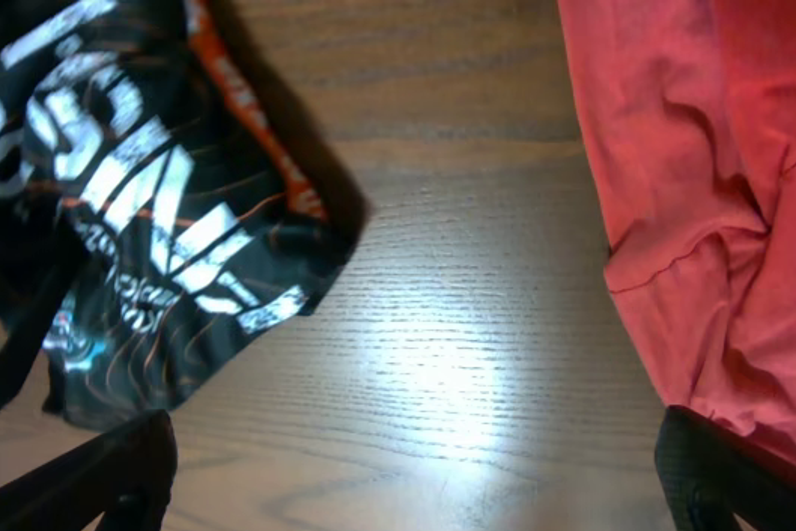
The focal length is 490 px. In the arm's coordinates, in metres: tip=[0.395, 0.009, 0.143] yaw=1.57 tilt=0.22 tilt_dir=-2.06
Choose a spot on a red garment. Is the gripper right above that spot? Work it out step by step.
Red garment: pixel (736, 91)
Where the gripper would land: (476, 240)
Error right in the picture ≈ 0.096 m
Error up in the picture ≈ 0.069 m
Picture right, in the arm's axes = (cos(yaw), sin(yaw)) = (cos(1.57), sin(1.57)) = (0.001, 1.000)
Picture up, in the arm's axes = (-sin(yaw), cos(yaw)) = (-1.000, 0.001)
Move = error right × picture right + error up × picture up = 0.096 × (0.001, 1.000) + 0.069 × (-1.000, 0.001) = (-0.069, 0.096) m
New position = tip + move = (0.395, 0.009) + (-0.069, 0.096) = (0.326, 0.105) m
Length of the move = √((-0.069)² + 0.096²) = 0.118 m
Lined up (within 0.02 m)? 0.118 ≥ 0.02, so no
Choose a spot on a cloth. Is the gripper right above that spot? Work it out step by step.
Cloth: pixel (107, 125)
Where the gripper would land: (476, 240)
Error right in the picture ≈ -0.151 m
Error up in the picture ≈ 0.055 m
Picture right, in the arm's axes = (cos(yaw), sin(yaw)) = (cos(1.57), sin(1.57)) = (0.001, 1.000)
Picture up, in the arm's axes = (-sin(yaw), cos(yaw)) = (-1.000, 0.001)
Move = error right × picture right + error up × picture up = -0.151 × (0.001, 1.000) + 0.055 × (-1.000, 0.001) = (-0.055, -0.151) m
New position = tip + move = (0.395, 0.009) + (-0.055, -0.151) = (0.340, -0.142) m
Length of the move = √((-0.055)² + (-0.151)²) = 0.161 m
Lined up (within 0.02 m)? 0.161 ≥ 0.02, so no
